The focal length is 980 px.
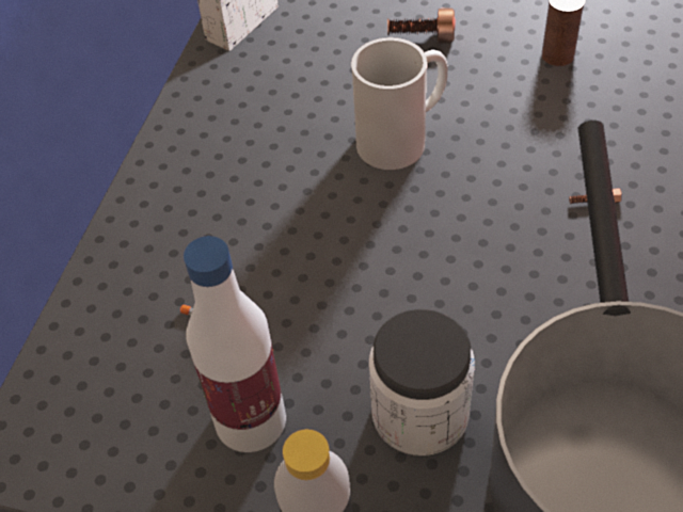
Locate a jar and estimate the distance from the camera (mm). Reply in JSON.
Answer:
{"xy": [421, 381], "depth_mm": 720}

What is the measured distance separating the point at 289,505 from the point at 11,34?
7.112ft

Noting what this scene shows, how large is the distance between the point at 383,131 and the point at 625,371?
0.323 metres

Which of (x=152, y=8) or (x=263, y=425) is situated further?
(x=152, y=8)

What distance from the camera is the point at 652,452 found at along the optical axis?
78.4cm

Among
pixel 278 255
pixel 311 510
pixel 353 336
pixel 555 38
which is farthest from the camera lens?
pixel 555 38

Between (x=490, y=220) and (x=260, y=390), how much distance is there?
31.8cm

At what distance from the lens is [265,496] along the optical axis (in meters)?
0.783

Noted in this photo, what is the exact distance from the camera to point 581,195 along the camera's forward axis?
0.944 metres

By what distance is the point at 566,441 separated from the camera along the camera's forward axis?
79.5 centimetres

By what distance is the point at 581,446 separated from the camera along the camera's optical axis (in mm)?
791

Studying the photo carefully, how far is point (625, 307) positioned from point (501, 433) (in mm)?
148

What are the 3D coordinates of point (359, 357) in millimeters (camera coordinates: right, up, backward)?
(15, -89, -857)

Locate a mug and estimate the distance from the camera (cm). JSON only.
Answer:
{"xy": [393, 108], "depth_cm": 92.2}

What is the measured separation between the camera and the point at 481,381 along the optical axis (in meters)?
0.837

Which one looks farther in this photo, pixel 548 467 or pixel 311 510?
pixel 548 467

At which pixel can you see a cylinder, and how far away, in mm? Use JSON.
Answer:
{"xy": [561, 31], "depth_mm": 1032}

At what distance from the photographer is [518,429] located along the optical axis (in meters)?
0.803

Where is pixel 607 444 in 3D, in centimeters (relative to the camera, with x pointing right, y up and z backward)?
(21.6, -15.3, -79.1)

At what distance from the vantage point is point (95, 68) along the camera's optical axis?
7.957ft

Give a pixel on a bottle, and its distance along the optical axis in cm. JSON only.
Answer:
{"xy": [232, 351], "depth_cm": 69.2}
